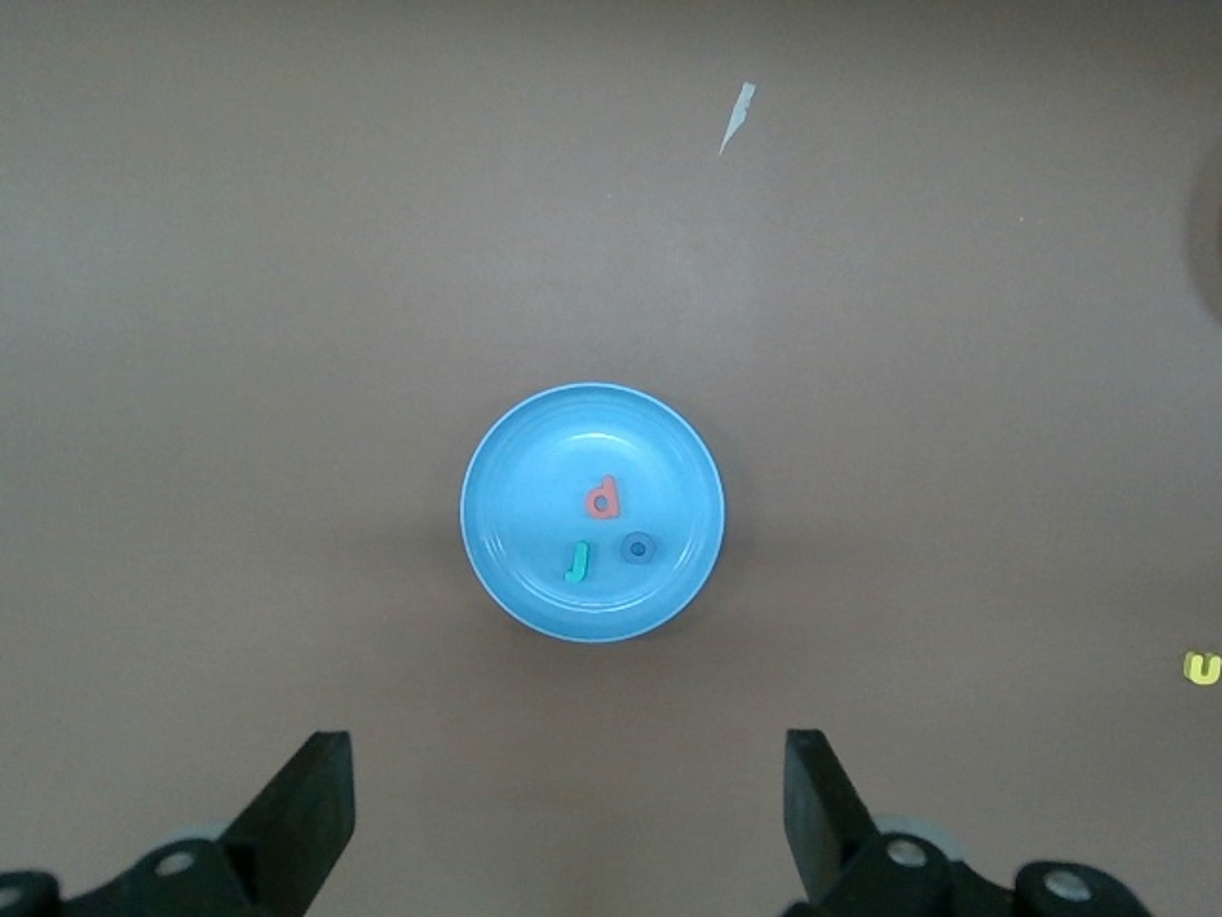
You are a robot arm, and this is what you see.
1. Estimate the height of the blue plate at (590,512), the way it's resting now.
~22 mm.
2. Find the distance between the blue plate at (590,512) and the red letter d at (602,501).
~13 mm.
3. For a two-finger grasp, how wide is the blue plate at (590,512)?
~198 mm.
